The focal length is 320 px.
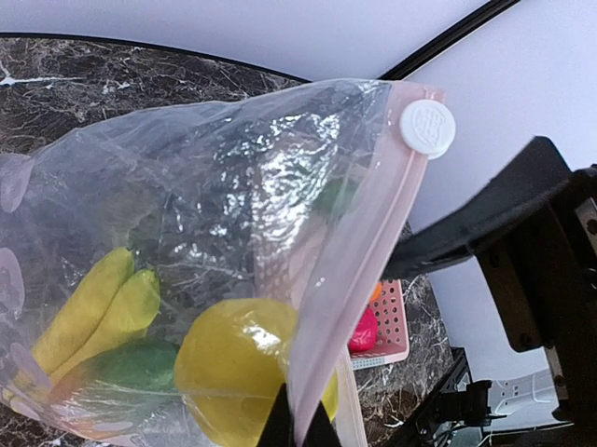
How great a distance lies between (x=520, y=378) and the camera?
394mm

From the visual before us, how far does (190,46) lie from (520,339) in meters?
0.587

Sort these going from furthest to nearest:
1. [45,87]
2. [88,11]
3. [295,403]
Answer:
[88,11] > [45,87] > [295,403]

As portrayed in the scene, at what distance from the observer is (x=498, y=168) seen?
0.612m

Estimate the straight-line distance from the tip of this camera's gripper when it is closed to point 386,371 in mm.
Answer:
466

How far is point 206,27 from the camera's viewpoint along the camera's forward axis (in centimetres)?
45.3

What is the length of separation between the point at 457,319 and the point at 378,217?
31.09 inches

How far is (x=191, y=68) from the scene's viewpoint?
1.489ft

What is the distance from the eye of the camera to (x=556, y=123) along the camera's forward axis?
49.9cm

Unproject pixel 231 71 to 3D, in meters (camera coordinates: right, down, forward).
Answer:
(-0.103, -0.269, 0.511)

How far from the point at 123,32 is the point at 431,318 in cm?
80.5

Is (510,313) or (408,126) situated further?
(510,313)

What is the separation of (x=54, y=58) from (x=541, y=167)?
1.621 ft

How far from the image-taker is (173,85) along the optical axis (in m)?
0.420

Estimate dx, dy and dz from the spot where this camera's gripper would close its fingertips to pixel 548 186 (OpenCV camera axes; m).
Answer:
(0.078, -0.066, -0.016)

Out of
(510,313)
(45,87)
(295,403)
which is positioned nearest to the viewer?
(295,403)

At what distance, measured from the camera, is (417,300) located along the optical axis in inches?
24.56

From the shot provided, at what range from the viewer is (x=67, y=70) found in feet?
1.023

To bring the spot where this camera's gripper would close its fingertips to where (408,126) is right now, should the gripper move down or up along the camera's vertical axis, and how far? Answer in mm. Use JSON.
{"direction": "up", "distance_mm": 80}

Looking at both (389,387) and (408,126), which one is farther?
(389,387)

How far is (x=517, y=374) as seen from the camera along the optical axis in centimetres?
59.2

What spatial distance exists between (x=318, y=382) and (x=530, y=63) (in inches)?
31.63

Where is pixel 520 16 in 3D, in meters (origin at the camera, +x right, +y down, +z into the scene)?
(0.542, -0.491, 0.501)

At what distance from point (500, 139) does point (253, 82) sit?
1.808 feet

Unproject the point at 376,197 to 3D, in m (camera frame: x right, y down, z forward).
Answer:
(0.023, -0.007, 0.083)

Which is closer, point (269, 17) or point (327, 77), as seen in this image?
point (269, 17)

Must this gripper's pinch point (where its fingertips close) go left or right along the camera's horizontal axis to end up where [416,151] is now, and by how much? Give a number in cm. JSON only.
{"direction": "right", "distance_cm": 3.1}
